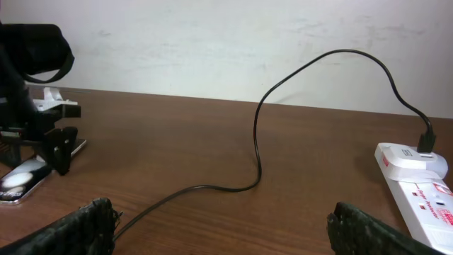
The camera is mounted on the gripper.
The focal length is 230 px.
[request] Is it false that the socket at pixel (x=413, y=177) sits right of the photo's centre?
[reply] No
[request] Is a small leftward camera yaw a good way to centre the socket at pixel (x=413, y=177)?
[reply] No
